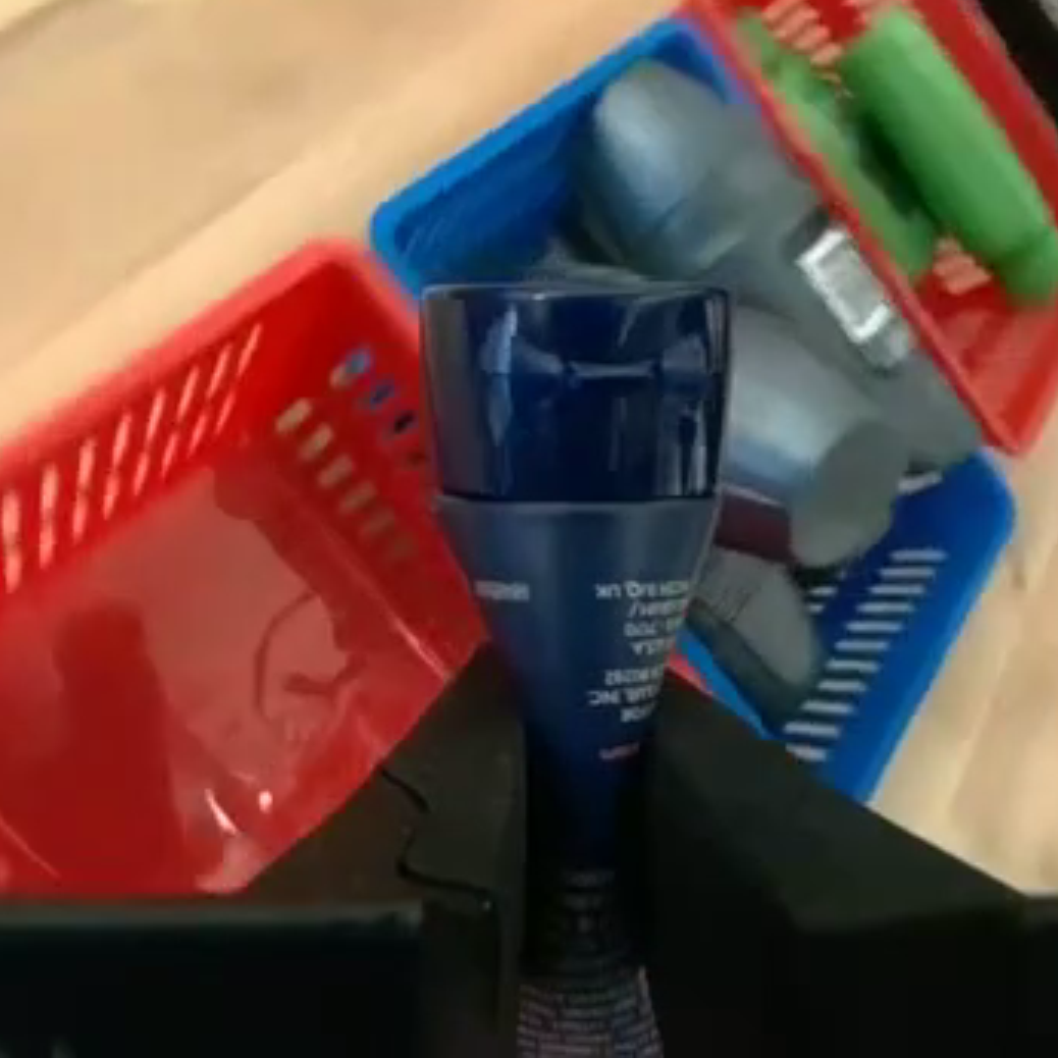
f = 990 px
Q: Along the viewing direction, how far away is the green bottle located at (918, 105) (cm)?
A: 28.5 centimetres
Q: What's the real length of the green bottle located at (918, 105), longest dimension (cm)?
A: 10.0 centimetres
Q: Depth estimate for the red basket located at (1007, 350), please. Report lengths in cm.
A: 29.6 centimetres
